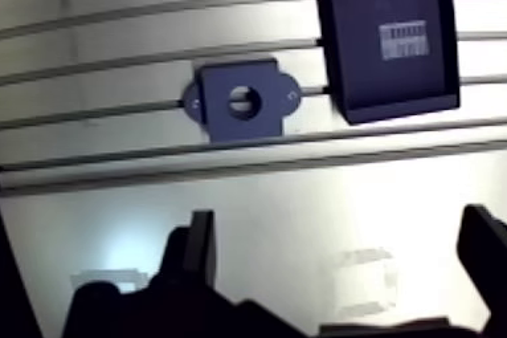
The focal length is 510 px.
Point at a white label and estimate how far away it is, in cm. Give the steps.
Pixel: (408, 41)
Opposite edges: (401, 22), (405, 57)
Size in pixels = sqrt((405 - 401)^2 + (57 - 22)^2) = 35 px
Physical size ≈ 3.6 cm
Distance from the camera = focal length * physical size / size in pixels = 510 * 3.6 / 35 = 52.5 cm
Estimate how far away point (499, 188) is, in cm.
55.3
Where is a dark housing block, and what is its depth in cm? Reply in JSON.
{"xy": [246, 104], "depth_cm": 51.9}
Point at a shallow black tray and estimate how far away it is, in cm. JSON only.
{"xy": [383, 92], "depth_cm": 51.3}
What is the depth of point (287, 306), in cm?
59.7
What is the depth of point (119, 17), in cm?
48.6
